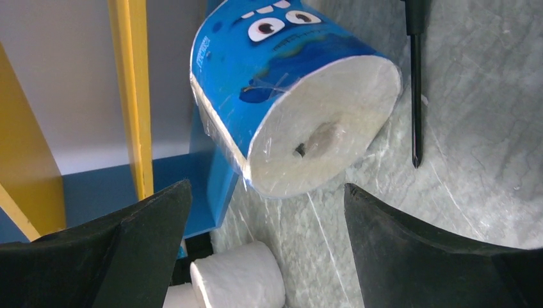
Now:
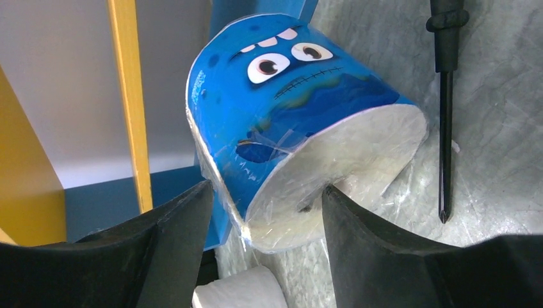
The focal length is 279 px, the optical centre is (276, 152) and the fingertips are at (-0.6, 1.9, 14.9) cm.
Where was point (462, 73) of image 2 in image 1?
[428, 36]
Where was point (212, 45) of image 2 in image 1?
[215, 14]
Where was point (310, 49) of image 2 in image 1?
[302, 15]
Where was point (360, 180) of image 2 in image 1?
[346, 131]
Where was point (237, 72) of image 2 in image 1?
[239, 34]
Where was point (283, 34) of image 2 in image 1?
[278, 4]
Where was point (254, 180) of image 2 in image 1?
[255, 117]
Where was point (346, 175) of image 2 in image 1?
[333, 123]
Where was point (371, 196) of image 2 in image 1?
[355, 148]
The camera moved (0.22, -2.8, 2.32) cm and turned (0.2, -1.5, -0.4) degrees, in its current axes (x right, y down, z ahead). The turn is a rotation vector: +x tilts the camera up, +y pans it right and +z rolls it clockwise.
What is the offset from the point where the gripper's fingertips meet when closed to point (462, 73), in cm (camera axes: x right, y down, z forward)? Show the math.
In image 1: (428, 36)
Lens distortion: small
With the camera's turn undone = (428, 36) rotated by (-0.2, 1.5, 0.4) degrees = (438, 37)
Shift in y = 37 - 73 = -36 px
Pixels from centre = 37 - 152 = -115 px
Depth = (focal length · move down - pixels from centre · move ahead) / shift = (279 · (-2.8) - (-115) · 2.32) / (-36) = (-781.2 - (-266.8)) / (-36) = -514.4 / (-36) = 14.3 cm
Right of the camera ≈ 9.7 cm
Down from the camera ≈ -4.1 cm
From the fingertips = (right, down, depth) - fingertips = (9.7, -4.1, 14.3) - (-0.6, 1.9, 14.9) = (10.3, -6.0, -0.6) cm
If I closed now, would that point be between the fingertips? no
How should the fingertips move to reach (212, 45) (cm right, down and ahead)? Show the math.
In image 1: (215, 14)
Lens distortion: small
With the camera's turn undone = (215, 14) rotated by (-0.2, 1.5, 0.4) degrees = (224, 16)
Shift in y = 16 - 45 = -29 px
Pixels from centre = 16 - 152 = -136 px
Depth = (focal length · move down - pixels from centre · move ahead) / shift = (279 · (-2.8) - (-136) · 2.32) / (-29) = (-781.2 - (-315.52)) / (-29) = -465.68 / (-29) = 16.1 cm
Right of the camera = (x - centre x) · depth / focal length = (212 - 276) · 16.1 / 279 = -3.7 cm
Down from the camera = (y - centre y) · depth / focal length = (45 - 152) · 16.1 / 279 = -6.2 cm
From the fingertips = (right, down, depth) - fingertips = (-3.7, -6.2, 16.1) - (-0.6, 1.9, 14.9) = (-3.1, -8.1, 1.2) cm
If I closed now, would that point be between the fingertips? no
